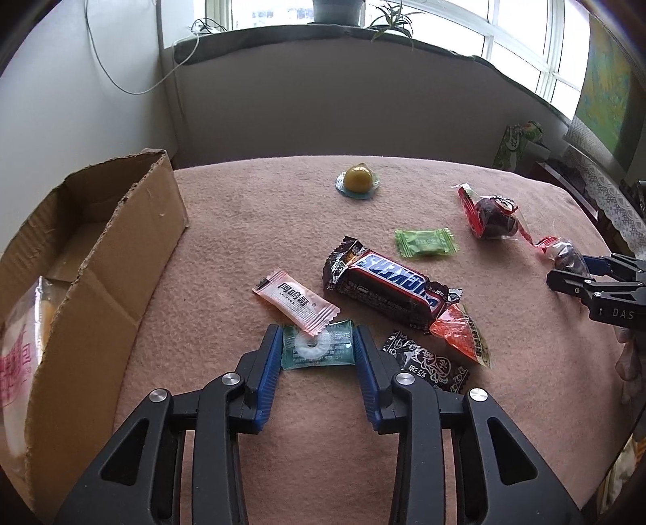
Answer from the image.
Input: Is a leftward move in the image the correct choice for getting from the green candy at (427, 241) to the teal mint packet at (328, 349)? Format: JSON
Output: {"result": "yes"}
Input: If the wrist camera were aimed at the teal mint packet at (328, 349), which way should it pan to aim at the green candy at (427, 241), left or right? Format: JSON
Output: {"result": "right"}
